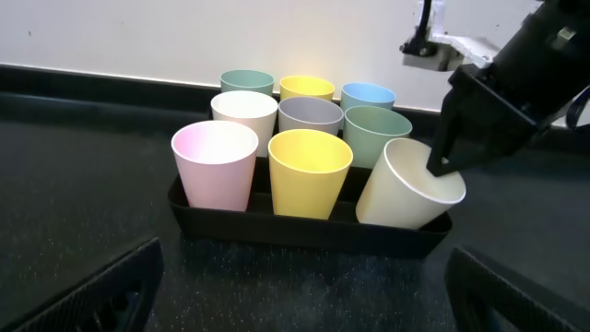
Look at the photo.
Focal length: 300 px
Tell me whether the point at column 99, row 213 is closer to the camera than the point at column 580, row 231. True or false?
True
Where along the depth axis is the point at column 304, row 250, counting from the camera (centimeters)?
Roughly 28.3 cm
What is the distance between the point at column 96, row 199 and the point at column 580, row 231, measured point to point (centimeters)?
Roughly 54.4 cm
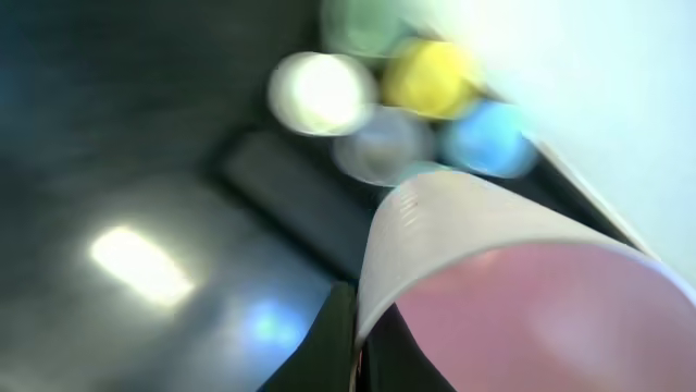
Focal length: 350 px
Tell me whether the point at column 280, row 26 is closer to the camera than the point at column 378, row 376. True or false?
False
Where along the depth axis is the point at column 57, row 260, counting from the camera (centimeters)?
Roughly 35.5 cm
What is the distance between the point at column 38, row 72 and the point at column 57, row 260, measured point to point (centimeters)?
Roughly 19.0 cm
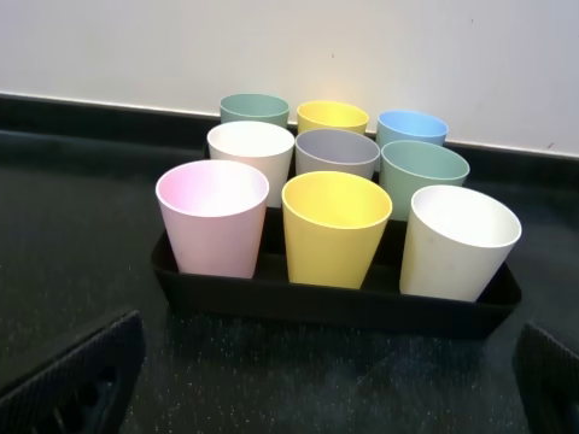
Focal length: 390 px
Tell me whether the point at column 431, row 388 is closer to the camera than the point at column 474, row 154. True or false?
True
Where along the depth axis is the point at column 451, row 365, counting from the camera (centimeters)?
Roughly 26.3 cm
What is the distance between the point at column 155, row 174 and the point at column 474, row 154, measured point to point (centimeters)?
Roughly 37.6 cm
